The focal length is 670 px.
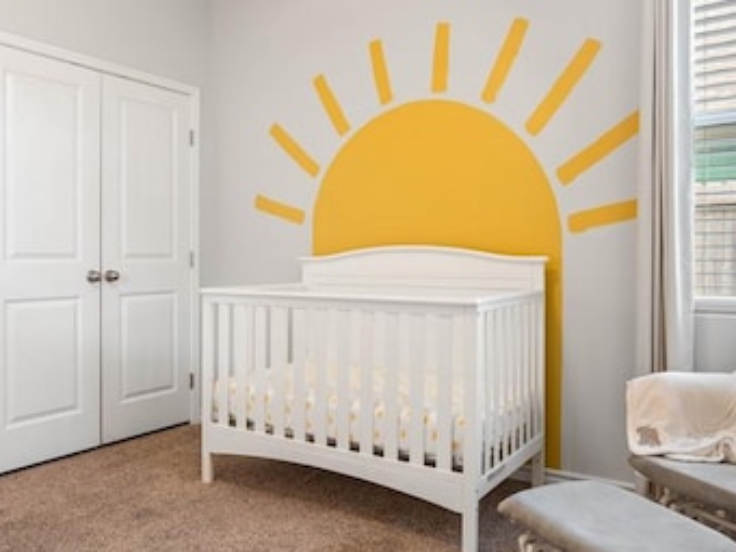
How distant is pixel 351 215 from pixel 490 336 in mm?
1317

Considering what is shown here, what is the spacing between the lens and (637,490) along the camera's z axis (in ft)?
8.27

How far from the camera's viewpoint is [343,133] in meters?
3.37

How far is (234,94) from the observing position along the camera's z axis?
3.81 m

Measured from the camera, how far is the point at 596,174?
268 centimetres

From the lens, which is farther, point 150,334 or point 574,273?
point 150,334

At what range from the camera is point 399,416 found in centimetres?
234

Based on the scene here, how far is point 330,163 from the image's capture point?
11.2 ft

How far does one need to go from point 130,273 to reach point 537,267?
2077 mm

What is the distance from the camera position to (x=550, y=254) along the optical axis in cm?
279

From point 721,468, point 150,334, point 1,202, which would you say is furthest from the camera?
point 150,334

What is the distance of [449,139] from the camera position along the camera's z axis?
305 cm

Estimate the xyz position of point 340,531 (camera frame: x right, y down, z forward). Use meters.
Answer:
(-0.09, 0.89, 2.36)

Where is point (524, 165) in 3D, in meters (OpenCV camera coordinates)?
(0.68, -0.48, 2.85)

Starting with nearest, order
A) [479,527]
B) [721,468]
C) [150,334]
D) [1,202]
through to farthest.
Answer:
[721,468] → [479,527] → [1,202] → [150,334]

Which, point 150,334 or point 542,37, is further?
point 150,334

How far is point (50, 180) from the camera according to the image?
3116mm

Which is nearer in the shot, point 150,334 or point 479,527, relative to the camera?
point 479,527

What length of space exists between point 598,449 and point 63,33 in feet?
10.00

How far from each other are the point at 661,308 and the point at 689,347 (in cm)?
16

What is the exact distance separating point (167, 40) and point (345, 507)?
263 cm

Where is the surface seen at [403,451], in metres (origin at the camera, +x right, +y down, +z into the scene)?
(0.12, 0.61, 2.34)

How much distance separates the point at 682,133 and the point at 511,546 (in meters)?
1.57
